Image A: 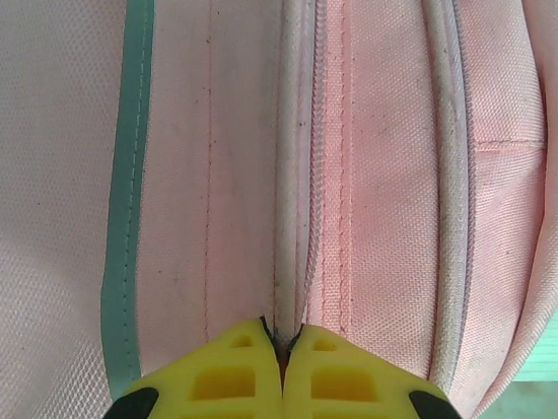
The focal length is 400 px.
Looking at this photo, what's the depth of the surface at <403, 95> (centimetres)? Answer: The distance from the camera to the surface at <403, 95> is 10.7 cm.
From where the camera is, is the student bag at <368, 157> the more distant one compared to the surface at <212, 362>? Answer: yes
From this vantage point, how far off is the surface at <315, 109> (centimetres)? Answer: The distance between the lens and the surface at <315, 109> is 8.3 cm.
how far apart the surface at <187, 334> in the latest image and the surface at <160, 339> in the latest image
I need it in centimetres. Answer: Taking depth into account, the surface at <187, 334> in the latest image and the surface at <160, 339> in the latest image are 0.7 cm apart.
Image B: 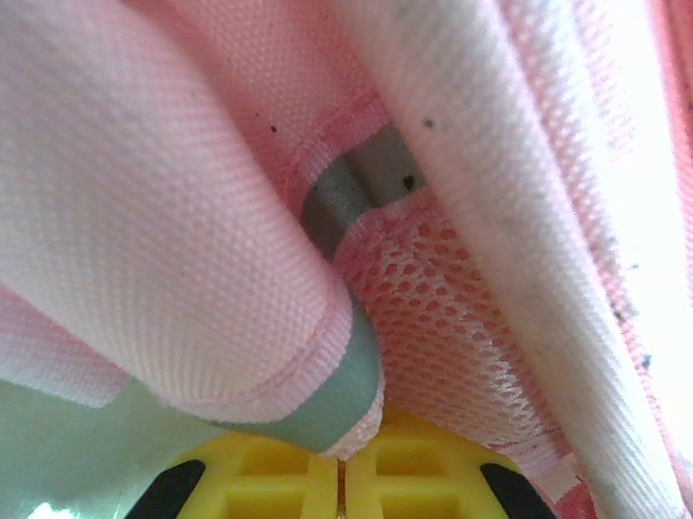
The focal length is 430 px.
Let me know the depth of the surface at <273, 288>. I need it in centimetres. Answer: In camera coordinates, the surface at <273, 288> has a depth of 5.0 cm.
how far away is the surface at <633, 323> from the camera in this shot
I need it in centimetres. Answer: The camera is separated from the surface at <633, 323> by 6.4 cm.
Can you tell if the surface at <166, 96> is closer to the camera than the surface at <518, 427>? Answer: yes
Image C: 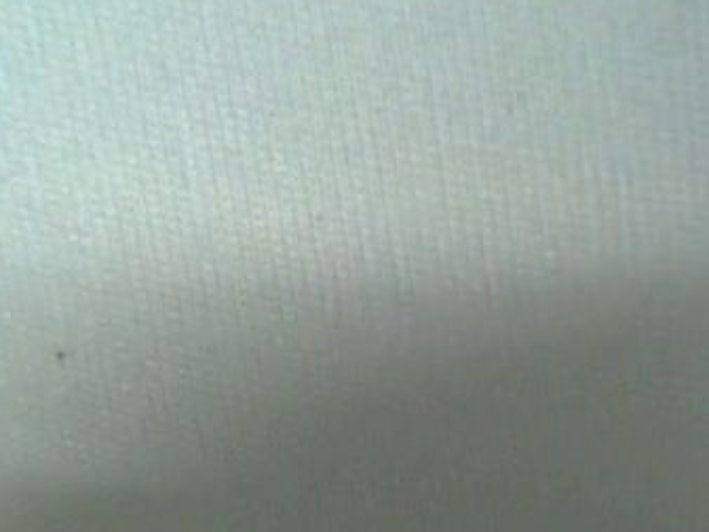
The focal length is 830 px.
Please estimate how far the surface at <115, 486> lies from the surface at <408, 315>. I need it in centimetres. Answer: Taking depth into account, the surface at <115, 486> and the surface at <408, 315> are 2.3 cm apart.
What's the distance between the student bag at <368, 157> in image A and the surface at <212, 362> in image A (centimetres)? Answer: Taking depth into account, the student bag at <368, 157> in image A and the surface at <212, 362> in image A are 6.4 cm apart.
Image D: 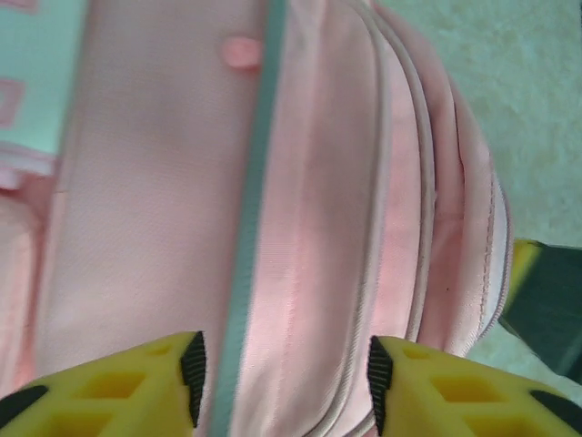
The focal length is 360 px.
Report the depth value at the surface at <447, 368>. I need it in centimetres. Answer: The surface at <447, 368> appears at a camera distance of 7.2 cm.
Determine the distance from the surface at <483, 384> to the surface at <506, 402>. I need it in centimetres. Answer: The estimated distance from the surface at <506, 402> to the surface at <483, 384> is 0.8 cm.
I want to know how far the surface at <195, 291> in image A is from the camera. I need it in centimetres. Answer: The distance from the camera to the surface at <195, 291> in image A comes out to 10.5 cm.
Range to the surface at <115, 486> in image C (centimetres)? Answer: Along the camera's viewing axis, the surface at <115, 486> in image C is 5.6 cm out.
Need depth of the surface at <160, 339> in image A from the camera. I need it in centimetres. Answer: In camera coordinates, the surface at <160, 339> in image A has a depth of 10.6 cm.
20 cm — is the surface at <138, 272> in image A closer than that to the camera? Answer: yes
